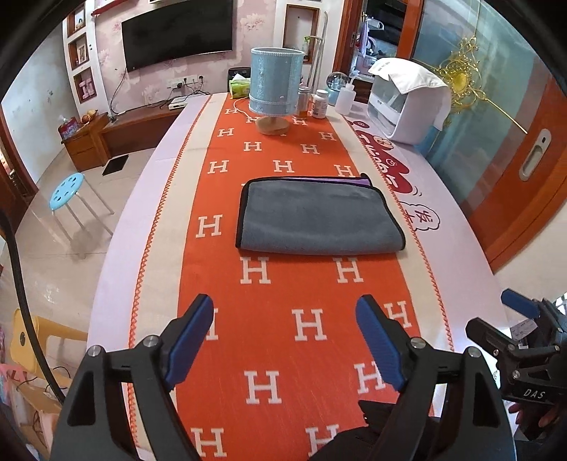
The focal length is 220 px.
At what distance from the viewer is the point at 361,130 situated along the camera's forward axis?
660 mm

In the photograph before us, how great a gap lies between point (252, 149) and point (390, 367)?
545 mm

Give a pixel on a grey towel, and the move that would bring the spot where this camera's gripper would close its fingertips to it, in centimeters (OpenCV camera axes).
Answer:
(319, 222), offset (6.5, -6.7, 24.7)

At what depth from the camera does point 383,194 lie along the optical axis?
0.462m

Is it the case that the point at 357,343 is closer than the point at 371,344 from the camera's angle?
No

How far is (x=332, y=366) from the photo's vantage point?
0.256 metres

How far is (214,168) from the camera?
46.7 centimetres

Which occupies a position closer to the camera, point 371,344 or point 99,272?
point 371,344

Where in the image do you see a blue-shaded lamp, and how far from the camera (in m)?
(275, 81), 0.424 m

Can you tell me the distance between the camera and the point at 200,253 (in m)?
0.340

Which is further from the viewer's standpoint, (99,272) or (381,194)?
(99,272)

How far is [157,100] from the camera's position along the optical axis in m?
1.677

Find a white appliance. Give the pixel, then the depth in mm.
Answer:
(400, 106), 530 mm

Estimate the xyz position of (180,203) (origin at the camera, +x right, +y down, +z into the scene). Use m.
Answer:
(-0.204, -0.074, 0.399)

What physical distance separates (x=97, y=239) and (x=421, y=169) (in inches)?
74.86

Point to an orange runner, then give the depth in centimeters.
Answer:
(284,284), 32.3 centimeters

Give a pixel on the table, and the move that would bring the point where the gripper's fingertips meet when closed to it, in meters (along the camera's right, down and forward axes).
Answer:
(117, 270), offset (-0.292, 0.017, 0.173)

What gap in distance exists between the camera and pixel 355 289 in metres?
0.325

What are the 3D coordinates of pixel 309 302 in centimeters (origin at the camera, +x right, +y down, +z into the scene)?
(3.9, 9.1, 30.8)

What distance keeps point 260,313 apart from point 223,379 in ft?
0.355

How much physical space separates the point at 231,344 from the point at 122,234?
0.985ft

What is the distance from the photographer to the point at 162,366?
6.0cm

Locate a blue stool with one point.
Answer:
[67,186]
